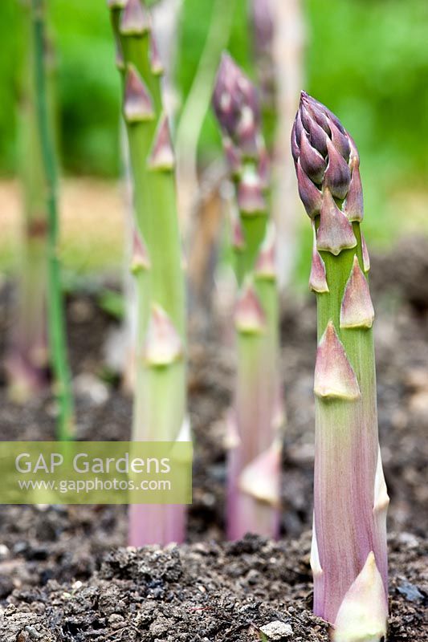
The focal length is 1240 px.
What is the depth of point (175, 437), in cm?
40.1
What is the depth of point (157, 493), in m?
0.401
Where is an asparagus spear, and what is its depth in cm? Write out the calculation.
Location: (253, 315)
Edge pixels: (225, 54), (257, 532)
Size in pixels = sqrt((257 - 225)**2 + (532 - 54)**2) = 479 px
True size ~ 16.5 cm
Distance from the camera = focal length * true size / size in pixels = 1240 * 16.5 / 479 = 42.7 cm
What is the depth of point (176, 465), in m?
0.401
